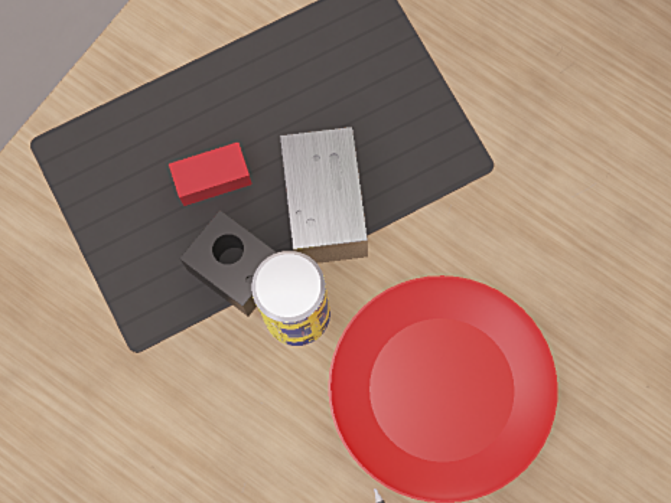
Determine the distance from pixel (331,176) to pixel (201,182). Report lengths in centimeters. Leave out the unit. 13.6
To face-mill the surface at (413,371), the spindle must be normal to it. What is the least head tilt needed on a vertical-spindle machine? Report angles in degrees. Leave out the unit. 0
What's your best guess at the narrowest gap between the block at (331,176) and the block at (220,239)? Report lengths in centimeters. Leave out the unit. 1.2
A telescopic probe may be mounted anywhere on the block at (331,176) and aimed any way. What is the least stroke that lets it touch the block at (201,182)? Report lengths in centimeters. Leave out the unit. 3.7
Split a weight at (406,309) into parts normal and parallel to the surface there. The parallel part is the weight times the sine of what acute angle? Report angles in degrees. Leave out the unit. 20
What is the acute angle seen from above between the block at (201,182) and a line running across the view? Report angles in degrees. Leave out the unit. 18
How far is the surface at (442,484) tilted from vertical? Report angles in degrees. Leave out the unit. 68
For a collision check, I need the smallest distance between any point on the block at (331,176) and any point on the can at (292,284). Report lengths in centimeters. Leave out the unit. 1.8
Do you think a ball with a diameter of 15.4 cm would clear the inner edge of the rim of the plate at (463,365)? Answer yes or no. yes
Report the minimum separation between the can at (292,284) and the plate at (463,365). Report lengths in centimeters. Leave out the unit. 1.8
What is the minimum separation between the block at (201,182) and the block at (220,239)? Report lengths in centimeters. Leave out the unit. 3.3
